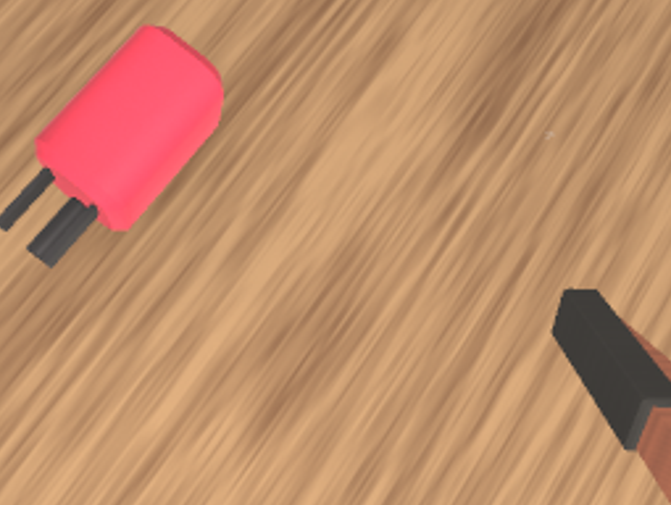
Looking at this photo, what's the depth of the plug at <122, 138> in centimeters?
Answer: 13.1
How much farther from the viewer is the spot at pixel <640, 127> than the spot at pixel <1, 256> in centimeters?
Answer: 4.8
From the plug at <122, 138>, how far is the spot at pixel <103, 19> in centimeters?
Answer: 5.7
